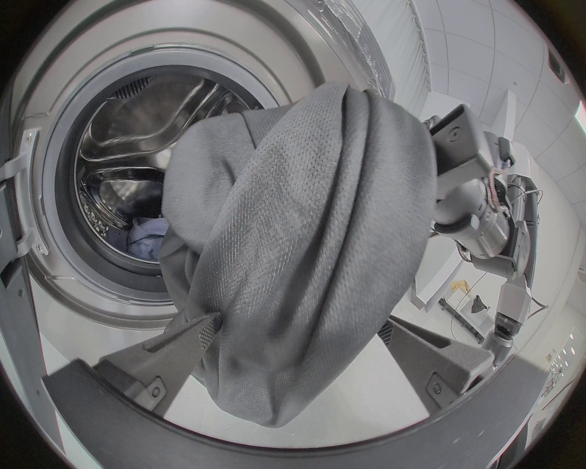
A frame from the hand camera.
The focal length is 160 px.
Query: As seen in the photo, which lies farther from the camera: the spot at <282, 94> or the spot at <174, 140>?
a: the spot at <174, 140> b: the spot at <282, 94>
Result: a
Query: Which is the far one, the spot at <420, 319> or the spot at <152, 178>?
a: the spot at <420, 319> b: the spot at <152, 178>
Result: a
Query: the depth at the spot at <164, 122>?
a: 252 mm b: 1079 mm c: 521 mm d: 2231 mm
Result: a
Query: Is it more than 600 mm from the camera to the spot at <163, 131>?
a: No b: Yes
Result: a
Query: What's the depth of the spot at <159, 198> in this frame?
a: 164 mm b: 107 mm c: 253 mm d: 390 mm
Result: d
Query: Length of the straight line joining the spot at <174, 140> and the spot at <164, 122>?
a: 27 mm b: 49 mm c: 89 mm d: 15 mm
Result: b
